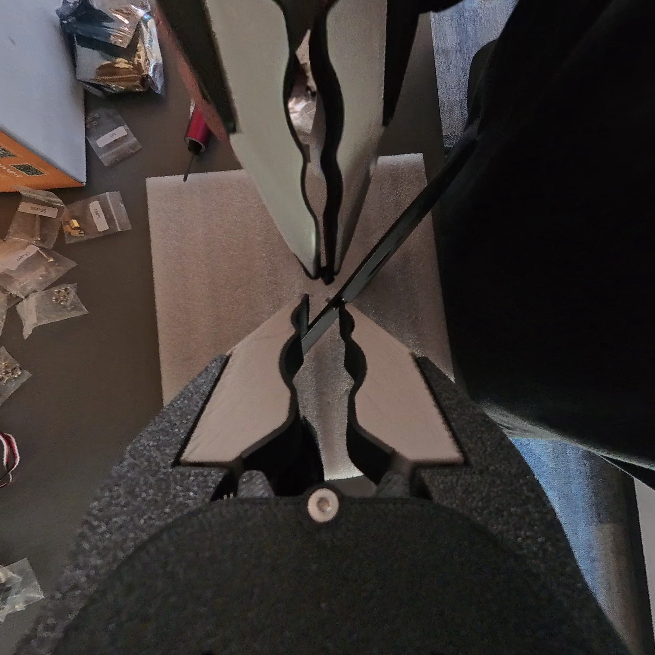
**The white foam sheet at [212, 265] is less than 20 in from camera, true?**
yes

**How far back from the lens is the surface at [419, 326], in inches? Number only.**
10.7

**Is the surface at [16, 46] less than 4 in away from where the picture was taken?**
no

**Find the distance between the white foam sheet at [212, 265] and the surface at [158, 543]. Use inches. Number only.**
10.2

